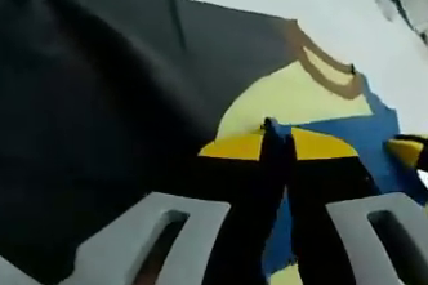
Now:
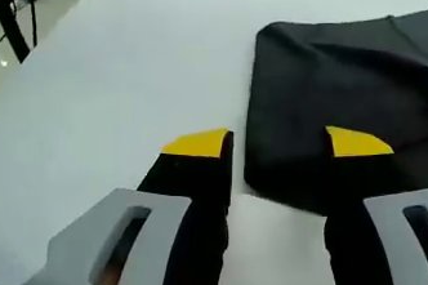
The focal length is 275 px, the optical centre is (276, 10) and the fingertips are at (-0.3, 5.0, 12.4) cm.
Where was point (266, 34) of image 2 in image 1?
out of view
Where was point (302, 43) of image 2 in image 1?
out of view
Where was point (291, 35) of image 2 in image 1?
out of view
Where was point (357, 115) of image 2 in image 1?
[24, 106]
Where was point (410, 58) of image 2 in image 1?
[147, 58]
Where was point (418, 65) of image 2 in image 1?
[145, 70]
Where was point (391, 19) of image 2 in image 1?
out of view
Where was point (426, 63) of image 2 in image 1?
[164, 74]
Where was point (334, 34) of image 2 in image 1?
out of view
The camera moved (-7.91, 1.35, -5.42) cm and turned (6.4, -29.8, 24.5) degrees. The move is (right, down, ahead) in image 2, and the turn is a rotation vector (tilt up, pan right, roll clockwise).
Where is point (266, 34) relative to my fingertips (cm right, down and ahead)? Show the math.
Same point in image 1: out of view, so can't triangulate
Estimated depth ≈ 21.0 cm
Right of the camera = (x − centre x) × depth ÷ focal length = (266 − 276) × 21.0 ÷ 275 = -0.8 cm
Down from the camera = (y − centre y) × depth ÷ focal length = (34 − 10) × 21.0 ÷ 275 = 1.8 cm
From the fingertips = (right, down, depth) − fingertips = (-0.8, 1.8, 21.0) − (-0.3, 5.0, 12.4) = (-0.5, -3.2, 8.6) cm
Between the fingers? no
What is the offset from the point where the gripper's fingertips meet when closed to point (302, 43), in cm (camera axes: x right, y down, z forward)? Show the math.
Same point in image 1: out of view, so can't triangulate
Estimated depth ≈ 20.3 cm
Right of the camera = (x − centre x) × depth ÷ focal length = (302 − 276) × 20.3 ÷ 275 = 1.9 cm
Down from the camera = (y − centre y) × depth ÷ focal length = (43 − 10) × 20.3 ÷ 275 = 2.4 cm
From the fingertips = (right, down, depth) − fingertips = (1.9, 2.4, 20.3) − (-0.3, 5.0, 12.4) = (2.2, -2.6, 7.9) cm
Between the fingers? no
